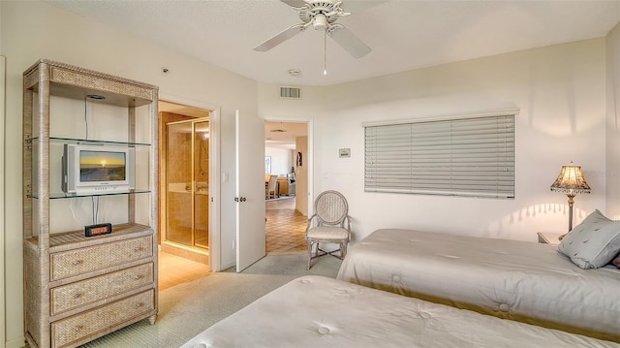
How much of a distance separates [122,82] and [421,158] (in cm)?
329

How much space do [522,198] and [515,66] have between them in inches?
56.9

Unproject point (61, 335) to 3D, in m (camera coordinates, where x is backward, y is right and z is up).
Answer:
(-1.95, -1.66, -1.08)

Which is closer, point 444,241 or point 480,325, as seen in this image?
point 480,325

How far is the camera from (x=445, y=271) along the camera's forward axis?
6.47 feet

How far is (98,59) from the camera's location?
2549 mm

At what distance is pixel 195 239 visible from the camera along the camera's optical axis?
4344 mm

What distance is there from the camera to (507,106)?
324 centimetres

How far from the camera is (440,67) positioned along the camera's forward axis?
359 cm

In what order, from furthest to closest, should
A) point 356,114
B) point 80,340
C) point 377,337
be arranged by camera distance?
point 356,114 → point 80,340 → point 377,337

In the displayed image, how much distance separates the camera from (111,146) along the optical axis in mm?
2418

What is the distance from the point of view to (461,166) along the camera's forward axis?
350cm

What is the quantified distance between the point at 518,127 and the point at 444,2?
5.76ft

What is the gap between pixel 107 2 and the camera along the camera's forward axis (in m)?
2.25

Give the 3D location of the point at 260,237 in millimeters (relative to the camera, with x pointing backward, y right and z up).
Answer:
(-4098, -701, -885)

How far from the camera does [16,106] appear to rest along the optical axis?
211 cm

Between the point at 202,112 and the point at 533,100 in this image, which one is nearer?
the point at 533,100

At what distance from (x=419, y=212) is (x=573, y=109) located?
6.19ft

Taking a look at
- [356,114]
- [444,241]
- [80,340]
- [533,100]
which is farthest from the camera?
[356,114]

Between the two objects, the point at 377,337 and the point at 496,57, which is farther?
the point at 496,57

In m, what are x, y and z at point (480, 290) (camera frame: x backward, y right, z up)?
(-1.84, 1.08, -0.73)

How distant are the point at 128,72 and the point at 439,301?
3.26 m

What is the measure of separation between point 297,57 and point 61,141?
7.65 ft
